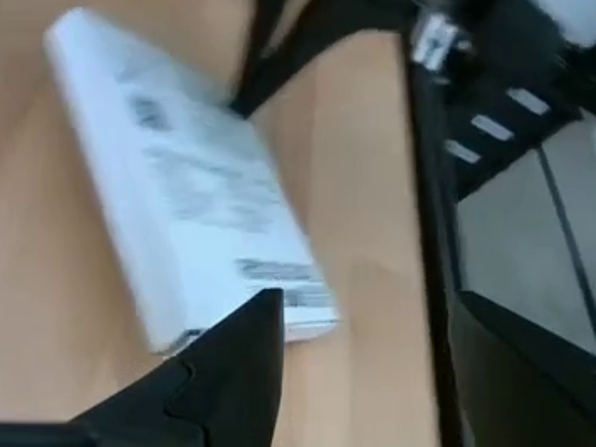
Point (148,212) is at a depth of 16 cm.
Measured from the camera, point (220,446) is 6 cm away.
Point (41,377) lies at a distance from point (220,446) of about 11 cm.
